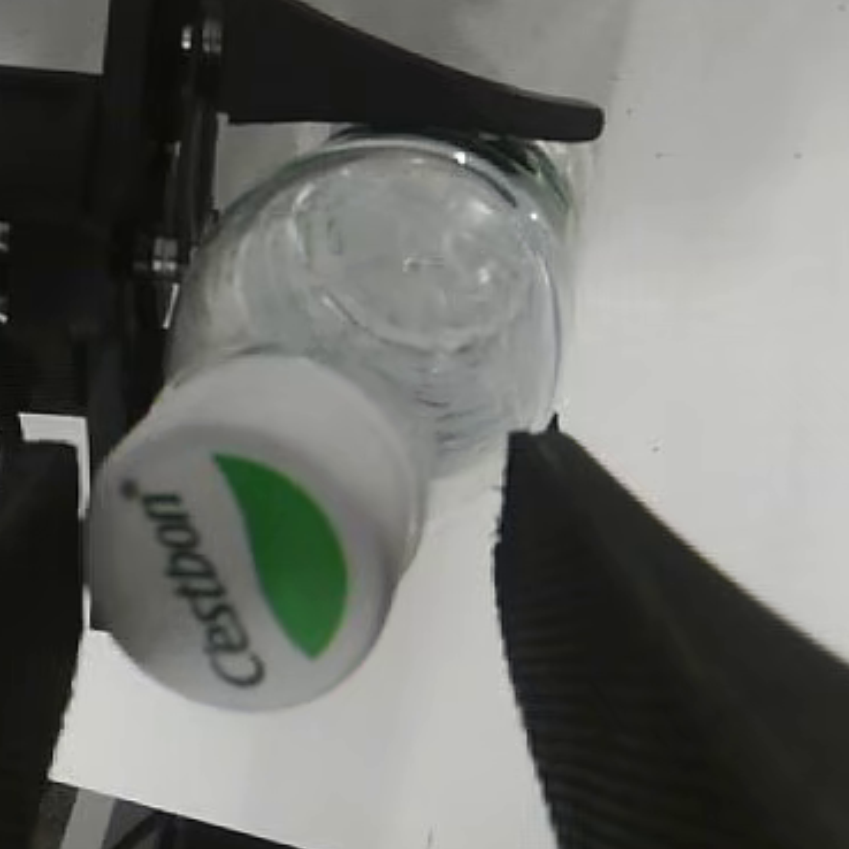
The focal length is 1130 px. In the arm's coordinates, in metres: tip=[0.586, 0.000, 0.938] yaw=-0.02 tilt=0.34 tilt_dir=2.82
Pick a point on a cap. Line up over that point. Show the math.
Cap: at (254, 562)
Where the gripper would land: (291, 517)
Error right in the picture ~ 0.002 m
Error up in the picture ~ 0.005 m (measured in the arm's xy plane; from this camera angle, the point appears below the landing spot)
Picture right, in the arm's axes = (cos(yaw), sin(yaw)) = (cos(-0.02), sin(-0.02)) = (1.000, -0.020)
Picture up, in the arm's axes = (-sin(yaw), cos(yaw)) = (0.020, 1.000)
Move = error right * picture right + error up * picture up = 0.002 * (1.000, -0.020) + 0.005 * (0.020, 1.000) = (0.002, 0.005) m
Goal = tip + move = (0.586, 0.000) + (0.002, 0.005) = (0.588, 0.005) m
Length of the move = sqrt(0.002**2 + 0.005**2) = 0.005 m
Lined up before the move (within 0.02 m)? 0.005 < 0.02, so yes
